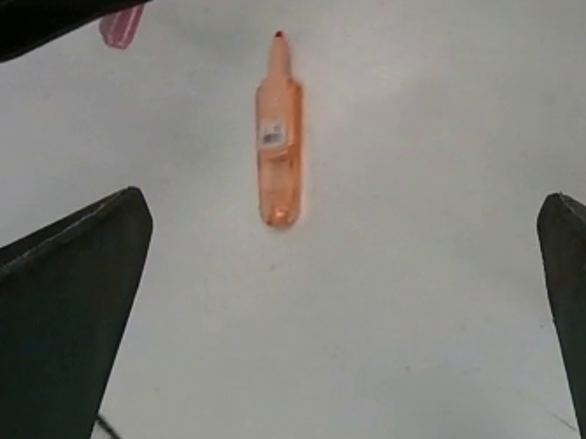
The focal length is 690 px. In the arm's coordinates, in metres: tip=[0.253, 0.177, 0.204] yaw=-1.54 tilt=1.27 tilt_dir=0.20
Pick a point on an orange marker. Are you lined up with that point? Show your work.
Orange marker: at (279, 92)
Where the gripper would land, going straight down: (556, 294)
Offset right in the image ~ -0.144 m
Offset up in the image ~ 0.118 m
Image right, in the arm's axes = (cos(yaw), sin(yaw)) = (cos(-1.54), sin(-1.54)) = (0.031, -1.000)
Image up, in the arm's axes = (-sin(yaw), cos(yaw)) = (1.000, 0.031)
Move = offset right * image right + offset up * image up = -0.144 * (0.031, -1.000) + 0.118 * (1.000, 0.031) = (0.114, 0.148) m
New position = tip + move = (0.253, 0.177) + (0.114, 0.148) = (0.367, 0.325) m
Distance to move = sqrt(0.114**2 + 0.148**2) = 0.187 m
Lined up (within 0.02 m)? 0.187 >= 0.02, so no
